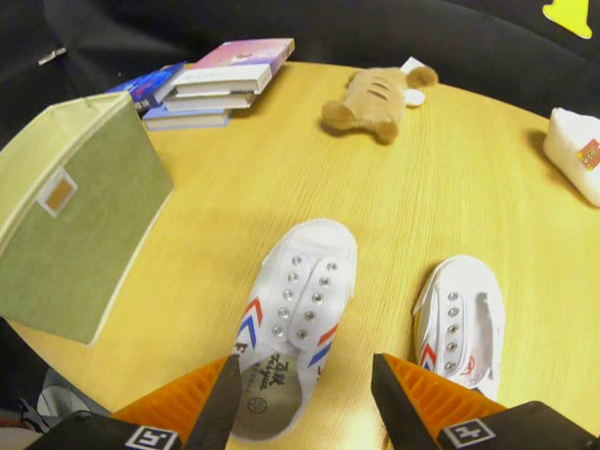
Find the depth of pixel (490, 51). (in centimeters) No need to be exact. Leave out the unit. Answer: 48
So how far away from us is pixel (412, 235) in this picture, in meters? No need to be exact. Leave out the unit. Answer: 0.33
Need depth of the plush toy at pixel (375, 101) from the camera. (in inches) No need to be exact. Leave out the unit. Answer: 16
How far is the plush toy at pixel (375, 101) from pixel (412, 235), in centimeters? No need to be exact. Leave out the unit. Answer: 23
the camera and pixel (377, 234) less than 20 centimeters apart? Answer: No
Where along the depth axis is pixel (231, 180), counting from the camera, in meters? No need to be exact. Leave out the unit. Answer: 0.40
